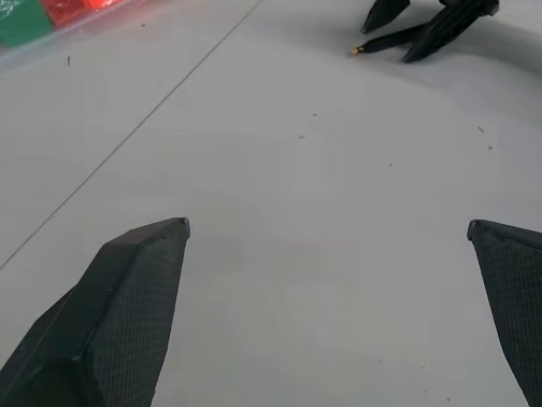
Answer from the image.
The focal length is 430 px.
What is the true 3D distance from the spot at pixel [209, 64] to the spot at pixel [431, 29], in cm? about 18 cm
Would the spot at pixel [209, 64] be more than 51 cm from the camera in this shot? no
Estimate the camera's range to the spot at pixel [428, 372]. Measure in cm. about 16 cm
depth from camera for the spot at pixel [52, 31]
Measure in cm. about 34 cm
